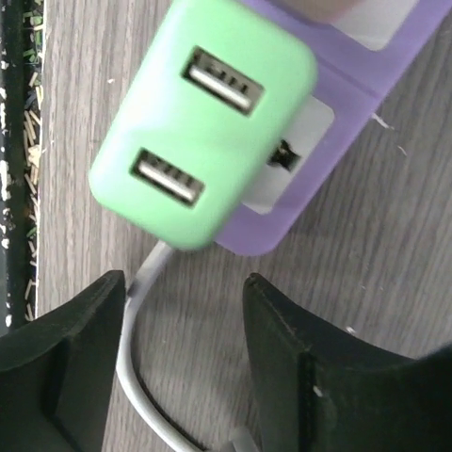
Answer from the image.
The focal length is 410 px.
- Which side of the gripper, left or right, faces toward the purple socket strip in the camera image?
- right
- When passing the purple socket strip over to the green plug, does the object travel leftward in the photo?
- yes
